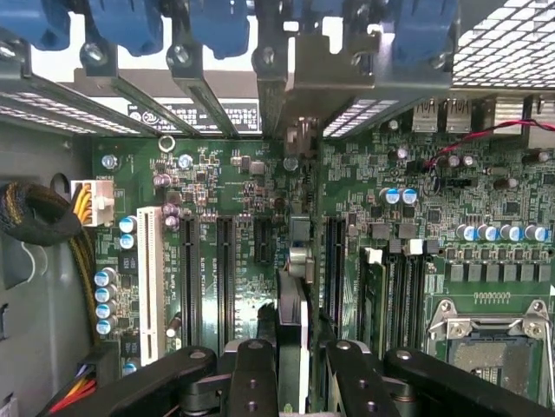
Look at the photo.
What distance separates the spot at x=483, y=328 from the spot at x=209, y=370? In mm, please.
About 177 mm.

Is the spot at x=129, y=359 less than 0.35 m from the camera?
Yes.

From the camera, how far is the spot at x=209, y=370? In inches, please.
About 3.7 in.

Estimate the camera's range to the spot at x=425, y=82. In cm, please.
About 8.3 cm.

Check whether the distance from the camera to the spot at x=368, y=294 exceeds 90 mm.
Yes.

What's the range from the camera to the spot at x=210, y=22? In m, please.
About 0.070 m.

